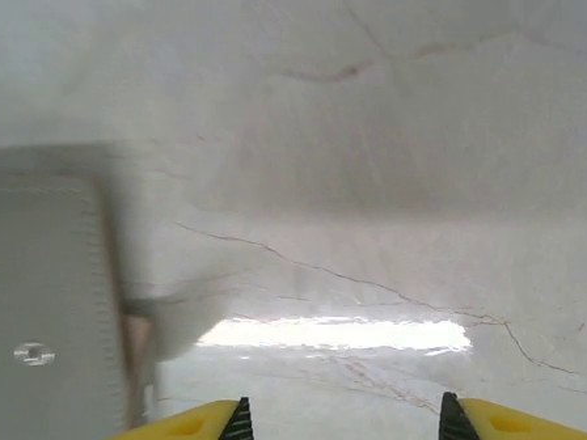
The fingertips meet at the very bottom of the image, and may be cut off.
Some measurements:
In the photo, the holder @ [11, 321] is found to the left of the gripper.
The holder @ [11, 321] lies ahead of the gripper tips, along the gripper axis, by 2.2 inches.
